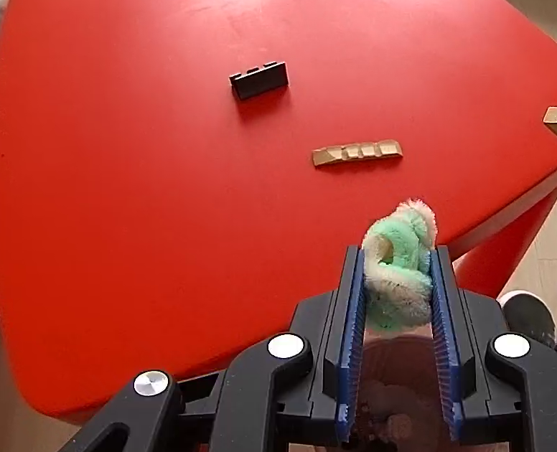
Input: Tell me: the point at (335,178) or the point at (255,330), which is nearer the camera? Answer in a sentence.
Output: I'd say the point at (255,330).
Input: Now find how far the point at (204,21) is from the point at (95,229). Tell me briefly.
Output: About 222 mm, straight-line.
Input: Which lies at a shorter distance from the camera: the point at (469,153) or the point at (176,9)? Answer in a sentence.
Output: The point at (469,153) is nearer the lens.
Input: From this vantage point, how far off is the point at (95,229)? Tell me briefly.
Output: Depth: 275 mm.
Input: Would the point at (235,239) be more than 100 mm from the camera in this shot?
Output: yes
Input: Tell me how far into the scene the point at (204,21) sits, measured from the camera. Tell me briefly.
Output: Looks like 379 mm.
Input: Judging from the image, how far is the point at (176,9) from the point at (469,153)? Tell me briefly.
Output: ~308 mm
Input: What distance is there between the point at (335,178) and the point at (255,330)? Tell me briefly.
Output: roughly 110 mm
